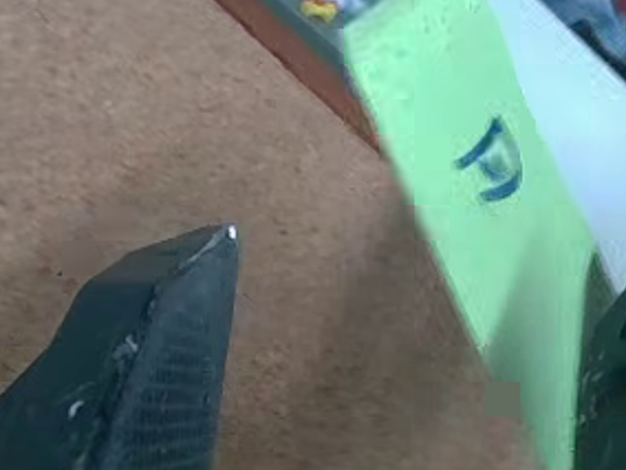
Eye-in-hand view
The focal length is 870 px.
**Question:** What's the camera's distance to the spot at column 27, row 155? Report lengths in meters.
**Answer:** 0.20

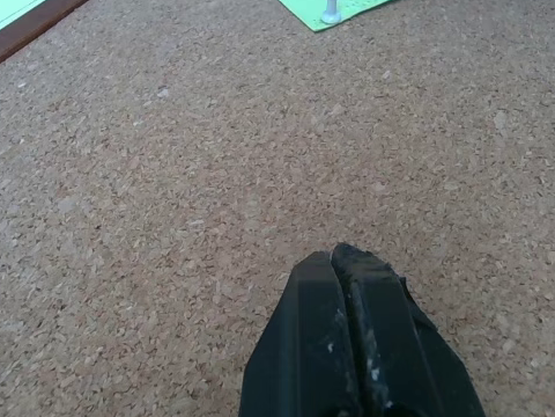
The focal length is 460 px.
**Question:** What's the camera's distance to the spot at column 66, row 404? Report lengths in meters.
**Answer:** 0.09

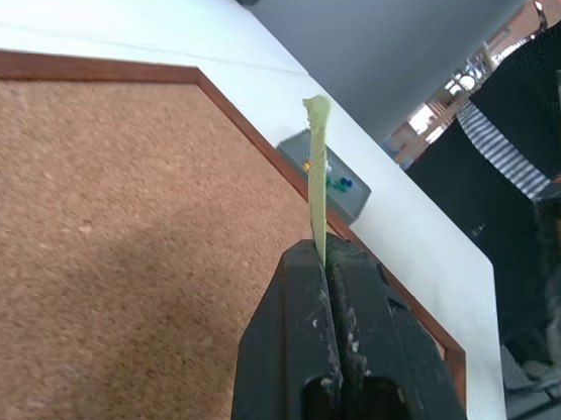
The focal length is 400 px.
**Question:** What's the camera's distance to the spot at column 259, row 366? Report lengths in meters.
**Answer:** 0.06

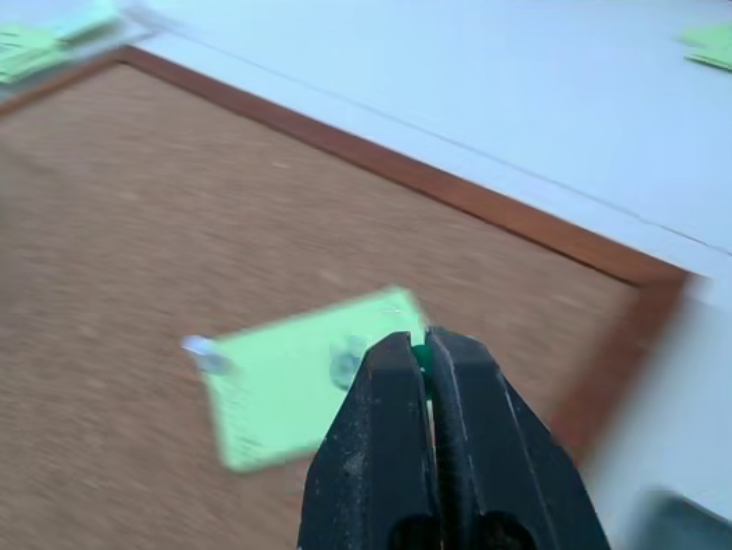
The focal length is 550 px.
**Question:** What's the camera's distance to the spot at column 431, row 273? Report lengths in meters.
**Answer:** 0.21

